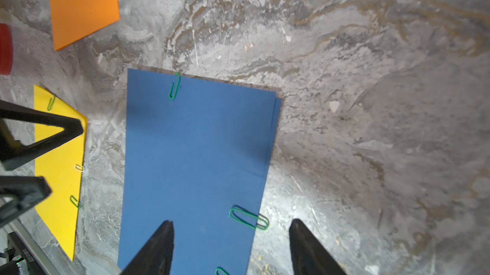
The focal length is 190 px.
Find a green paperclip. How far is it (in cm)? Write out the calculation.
Location: (262, 226)
Edge pixels: (229, 211), (268, 226)
Span in pixels = √((268 − 229)² + (226 − 211)²) = 42 px
Physical span ≈ 3.0 cm
Depth = focal length × physical span ÷ span in pixels = 190 × 3.0 ÷ 42 = 13.6 cm
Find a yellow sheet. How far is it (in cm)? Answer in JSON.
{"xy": [55, 164], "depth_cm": 29.5}
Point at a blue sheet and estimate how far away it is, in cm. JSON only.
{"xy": [199, 140], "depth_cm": 15.8}
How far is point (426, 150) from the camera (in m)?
0.092
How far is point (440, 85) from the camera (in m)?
0.089
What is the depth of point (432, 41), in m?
0.089
